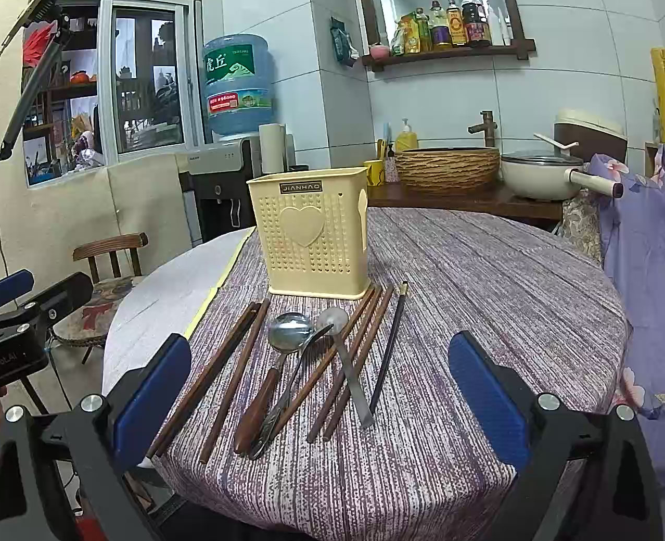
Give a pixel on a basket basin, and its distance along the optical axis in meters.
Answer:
(447,165), 0.877 meters

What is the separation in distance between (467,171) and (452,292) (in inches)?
25.34

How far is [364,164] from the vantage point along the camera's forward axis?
4.215 ft

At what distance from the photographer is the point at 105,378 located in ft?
0.840

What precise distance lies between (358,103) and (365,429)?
1309 millimetres

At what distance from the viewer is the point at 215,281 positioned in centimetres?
47.9

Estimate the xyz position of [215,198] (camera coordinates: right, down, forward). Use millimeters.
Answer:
(-429, -259, 1095)

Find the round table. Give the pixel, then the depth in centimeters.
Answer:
(499, 282), 38.4 centimeters

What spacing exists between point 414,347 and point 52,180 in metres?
1.095

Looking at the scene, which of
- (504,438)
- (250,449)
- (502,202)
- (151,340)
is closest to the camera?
(504,438)

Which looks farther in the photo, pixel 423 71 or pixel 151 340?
pixel 423 71

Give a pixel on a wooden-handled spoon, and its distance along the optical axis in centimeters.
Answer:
[278,357], 29.5 centimeters

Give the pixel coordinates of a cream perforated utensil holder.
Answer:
(313, 234)

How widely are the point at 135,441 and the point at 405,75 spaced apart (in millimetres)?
1482

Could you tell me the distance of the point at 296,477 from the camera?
0.171 m

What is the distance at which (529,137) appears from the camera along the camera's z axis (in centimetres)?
102.4

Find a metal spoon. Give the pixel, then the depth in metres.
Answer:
[343,355], 0.285 metres

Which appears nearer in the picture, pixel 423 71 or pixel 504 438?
pixel 504 438

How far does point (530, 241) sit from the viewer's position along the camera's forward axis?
0.501 meters

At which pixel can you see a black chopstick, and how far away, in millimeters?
[390, 350], 290 millimeters

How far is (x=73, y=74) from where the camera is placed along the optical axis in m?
0.755

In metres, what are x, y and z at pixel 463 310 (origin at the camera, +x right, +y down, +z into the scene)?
(0.147, 0.047, 0.338)

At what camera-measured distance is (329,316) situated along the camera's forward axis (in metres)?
0.336
